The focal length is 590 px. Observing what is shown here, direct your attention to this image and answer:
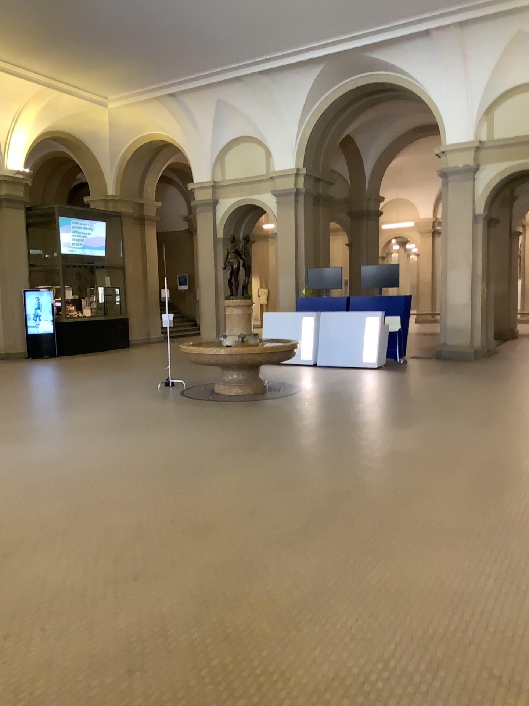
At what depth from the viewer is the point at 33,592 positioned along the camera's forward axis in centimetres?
314

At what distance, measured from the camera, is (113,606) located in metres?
2.99

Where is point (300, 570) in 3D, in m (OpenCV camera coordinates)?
(0.21, 1.29, 3.34)

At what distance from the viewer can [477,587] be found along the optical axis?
10.2ft

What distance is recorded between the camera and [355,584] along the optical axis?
3.17m

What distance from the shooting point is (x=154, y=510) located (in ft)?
14.0

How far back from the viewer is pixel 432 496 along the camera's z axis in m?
4.41

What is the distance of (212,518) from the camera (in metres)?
4.11

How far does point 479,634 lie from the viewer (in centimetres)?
269

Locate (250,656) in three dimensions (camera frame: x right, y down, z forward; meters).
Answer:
(-0.06, 1.36, 2.56)

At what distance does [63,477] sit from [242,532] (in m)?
1.92

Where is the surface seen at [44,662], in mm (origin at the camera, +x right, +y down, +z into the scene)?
(-954, 1376, 2545)

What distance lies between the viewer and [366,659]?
8.30 ft

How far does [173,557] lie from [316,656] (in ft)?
4.13
